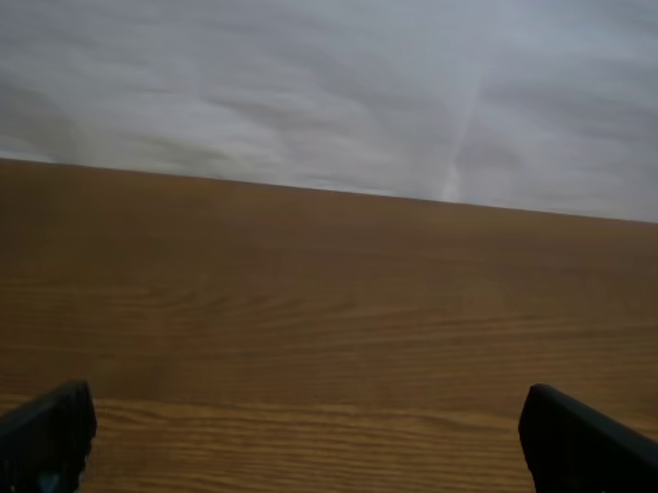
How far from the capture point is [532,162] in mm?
667

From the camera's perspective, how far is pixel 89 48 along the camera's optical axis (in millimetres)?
519

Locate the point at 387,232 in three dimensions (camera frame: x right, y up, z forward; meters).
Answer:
(0.072, 0.018, 0.567)

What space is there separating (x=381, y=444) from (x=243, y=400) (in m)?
0.098

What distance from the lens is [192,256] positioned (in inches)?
17.72

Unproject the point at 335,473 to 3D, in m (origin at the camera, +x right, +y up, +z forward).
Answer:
(0.003, -0.140, 0.273)

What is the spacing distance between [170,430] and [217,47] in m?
0.450

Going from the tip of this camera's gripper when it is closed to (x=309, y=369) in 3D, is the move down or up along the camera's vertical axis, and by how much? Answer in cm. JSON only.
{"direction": "down", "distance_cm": 5.9}

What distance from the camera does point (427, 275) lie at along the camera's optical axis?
0.491 meters

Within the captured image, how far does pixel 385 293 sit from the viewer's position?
1.471 feet

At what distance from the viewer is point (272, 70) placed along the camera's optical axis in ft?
1.845

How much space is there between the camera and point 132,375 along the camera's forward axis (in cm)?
30.9

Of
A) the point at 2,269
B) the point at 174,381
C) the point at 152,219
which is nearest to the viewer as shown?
the point at 174,381

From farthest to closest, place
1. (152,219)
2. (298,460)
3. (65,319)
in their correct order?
(152,219) > (65,319) > (298,460)

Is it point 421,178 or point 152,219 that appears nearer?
point 152,219

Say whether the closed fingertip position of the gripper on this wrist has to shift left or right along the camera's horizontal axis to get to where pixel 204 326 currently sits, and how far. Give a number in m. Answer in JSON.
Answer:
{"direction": "left", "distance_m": 0.098}

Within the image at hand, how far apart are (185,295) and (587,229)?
58.5cm

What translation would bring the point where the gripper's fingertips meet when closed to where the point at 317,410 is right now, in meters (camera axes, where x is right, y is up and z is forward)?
(-0.003, -0.079, 0.214)

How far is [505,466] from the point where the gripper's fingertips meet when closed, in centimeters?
25.9

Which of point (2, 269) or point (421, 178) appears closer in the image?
point (2, 269)

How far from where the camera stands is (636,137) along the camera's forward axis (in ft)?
2.169

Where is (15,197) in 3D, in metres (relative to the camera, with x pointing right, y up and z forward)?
(-0.368, 0.057, 0.496)

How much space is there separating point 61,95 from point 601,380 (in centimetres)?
66.6

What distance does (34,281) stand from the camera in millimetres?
375

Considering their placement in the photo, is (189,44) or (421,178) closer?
(189,44)

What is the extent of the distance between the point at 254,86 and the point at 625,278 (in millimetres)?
518

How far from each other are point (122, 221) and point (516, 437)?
1.424 ft
